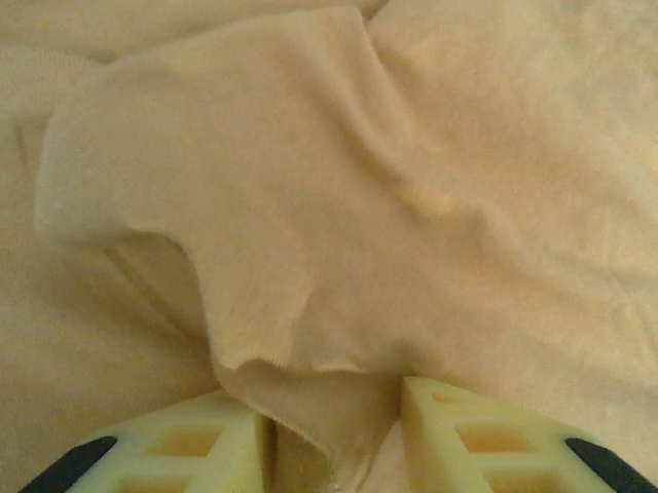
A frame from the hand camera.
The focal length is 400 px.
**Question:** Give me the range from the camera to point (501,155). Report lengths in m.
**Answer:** Estimated at 0.097 m.

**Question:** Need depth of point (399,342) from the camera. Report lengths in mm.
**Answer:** Roughly 89 mm from the viewpoint.

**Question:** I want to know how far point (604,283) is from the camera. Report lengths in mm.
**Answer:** The camera is 102 mm from point (604,283).

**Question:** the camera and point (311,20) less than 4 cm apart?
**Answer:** nope

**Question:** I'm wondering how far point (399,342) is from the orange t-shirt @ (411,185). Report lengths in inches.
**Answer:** My estimate is 1.4 in.

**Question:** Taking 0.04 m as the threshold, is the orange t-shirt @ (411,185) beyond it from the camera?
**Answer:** yep

